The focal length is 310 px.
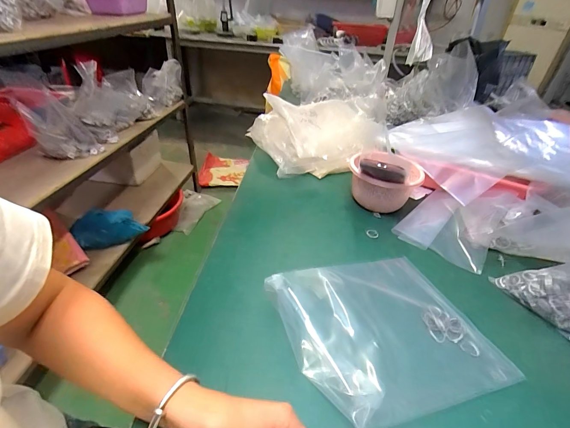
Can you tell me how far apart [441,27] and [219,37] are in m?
1.818

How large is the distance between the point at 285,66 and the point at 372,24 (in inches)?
34.54

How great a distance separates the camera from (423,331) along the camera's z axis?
41.3cm

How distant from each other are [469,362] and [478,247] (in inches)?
9.55

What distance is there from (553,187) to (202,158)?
6.491 feet

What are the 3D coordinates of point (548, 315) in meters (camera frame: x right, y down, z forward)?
(0.380, 0.146, 0.443)

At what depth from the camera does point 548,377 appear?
37.6 cm

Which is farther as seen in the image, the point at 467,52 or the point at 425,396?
the point at 467,52

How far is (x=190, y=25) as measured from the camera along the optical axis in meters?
2.409

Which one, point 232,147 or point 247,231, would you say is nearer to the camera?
point 247,231

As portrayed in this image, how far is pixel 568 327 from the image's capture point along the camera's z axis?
0.426m

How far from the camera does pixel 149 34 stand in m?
2.356

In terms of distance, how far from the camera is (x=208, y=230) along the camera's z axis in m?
1.636

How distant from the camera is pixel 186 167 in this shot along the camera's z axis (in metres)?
1.726

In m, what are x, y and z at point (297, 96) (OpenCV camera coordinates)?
(0.050, -0.480, 1.254)

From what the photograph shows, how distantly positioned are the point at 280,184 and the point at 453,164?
37.2 centimetres

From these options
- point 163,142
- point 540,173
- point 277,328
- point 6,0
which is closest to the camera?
point 277,328

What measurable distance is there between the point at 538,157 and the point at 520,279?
1.113 ft

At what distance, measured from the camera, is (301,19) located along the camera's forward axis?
2.260 m

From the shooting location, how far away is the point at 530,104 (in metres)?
0.848

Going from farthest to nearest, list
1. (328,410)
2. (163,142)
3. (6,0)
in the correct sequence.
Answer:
(163,142) → (6,0) → (328,410)

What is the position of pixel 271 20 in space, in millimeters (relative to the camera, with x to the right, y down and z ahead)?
(-95, -1369, 2180)

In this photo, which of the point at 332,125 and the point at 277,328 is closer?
the point at 277,328
